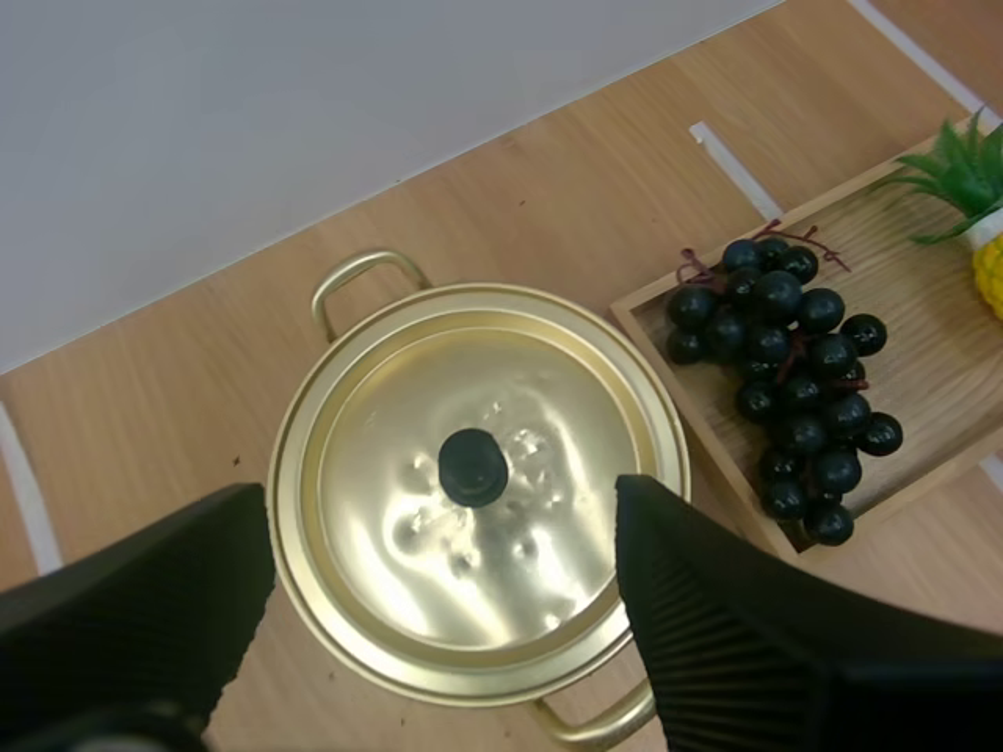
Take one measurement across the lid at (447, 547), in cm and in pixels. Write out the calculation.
True span ≈ 17.0 cm
Edges: (389, 690), (552, 295)
Apparent span = √((552 - 389)² + (690 - 295)²) = 427 px
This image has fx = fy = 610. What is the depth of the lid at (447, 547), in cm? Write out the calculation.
Distance from the camera = focal length · true span / apparent span = 610 · 17.0 / 427 = 24.3 cm
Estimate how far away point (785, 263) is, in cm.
30.4
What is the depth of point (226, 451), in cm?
33.2
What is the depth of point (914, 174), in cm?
35.7
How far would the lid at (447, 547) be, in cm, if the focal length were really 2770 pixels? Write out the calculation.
Distance from the camera = focal length · true span / apparent span = 2770 · 17.0 / 427 = 110.3 cm
